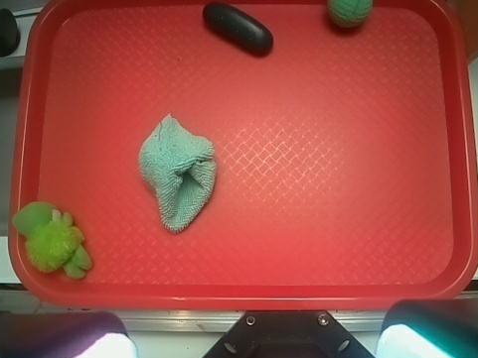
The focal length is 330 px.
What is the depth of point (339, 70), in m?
0.301
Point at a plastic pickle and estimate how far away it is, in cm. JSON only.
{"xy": [238, 29], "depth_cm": 29.1}
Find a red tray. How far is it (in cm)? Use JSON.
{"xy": [461, 146], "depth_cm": 28.0}
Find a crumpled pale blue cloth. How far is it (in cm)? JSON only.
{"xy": [180, 172], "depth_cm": 25.2}
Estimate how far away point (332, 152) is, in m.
0.294
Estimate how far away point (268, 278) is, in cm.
28.4
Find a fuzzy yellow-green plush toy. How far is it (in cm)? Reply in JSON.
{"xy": [53, 240], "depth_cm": 26.5}
